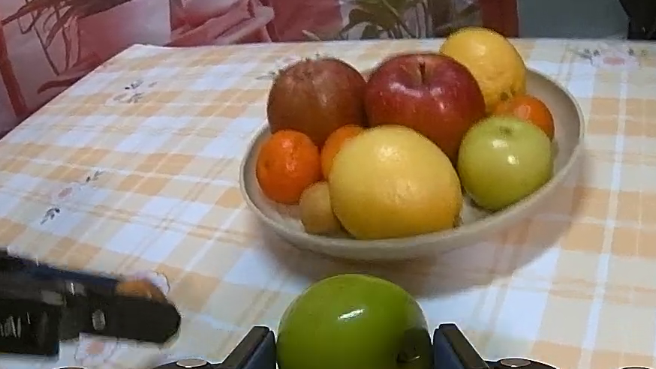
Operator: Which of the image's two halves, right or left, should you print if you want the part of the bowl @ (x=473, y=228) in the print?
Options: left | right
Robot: right
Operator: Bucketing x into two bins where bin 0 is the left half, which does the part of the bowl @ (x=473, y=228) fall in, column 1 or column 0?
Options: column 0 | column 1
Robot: column 1
